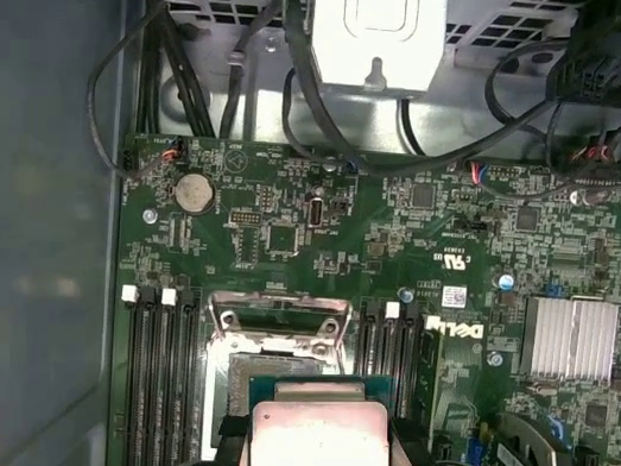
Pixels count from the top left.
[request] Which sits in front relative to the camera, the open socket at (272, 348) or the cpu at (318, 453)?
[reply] The closer one is the cpu.
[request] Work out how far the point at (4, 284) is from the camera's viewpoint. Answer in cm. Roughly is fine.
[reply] About 16 cm from the camera.
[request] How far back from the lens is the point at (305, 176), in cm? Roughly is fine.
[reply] Roughly 26 cm.
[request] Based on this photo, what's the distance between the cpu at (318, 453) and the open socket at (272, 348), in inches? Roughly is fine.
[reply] I'd say 5 in.
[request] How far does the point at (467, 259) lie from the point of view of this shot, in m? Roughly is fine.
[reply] I'd say 0.26 m.
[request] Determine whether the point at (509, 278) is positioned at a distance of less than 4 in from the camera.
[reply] No
